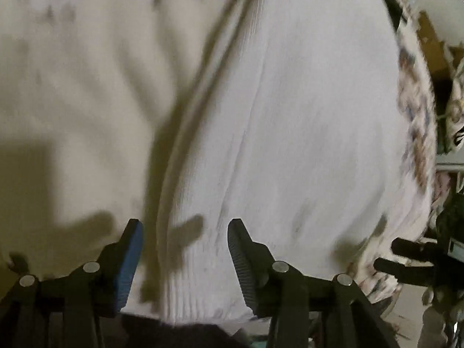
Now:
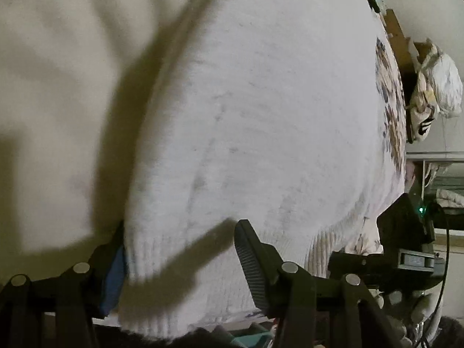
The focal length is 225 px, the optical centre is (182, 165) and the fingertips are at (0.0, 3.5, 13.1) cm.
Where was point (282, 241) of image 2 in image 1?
[292, 256]
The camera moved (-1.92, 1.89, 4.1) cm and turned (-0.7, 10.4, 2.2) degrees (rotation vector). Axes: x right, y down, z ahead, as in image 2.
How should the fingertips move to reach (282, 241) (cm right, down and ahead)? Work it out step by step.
In image 1: (292, 256)
Lens distortion: too large to triangulate
Estimated depth ≈ 15.5 cm
Right of the camera ≈ 7.7 cm
Down from the camera ≈ 5.9 cm
Offset = (right, down, depth) - fingertips = (7.7, 5.9, 15.5) - (0.0, 3.5, 13.1) = (7.7, 2.4, 2.4) cm
Between the fingers? no
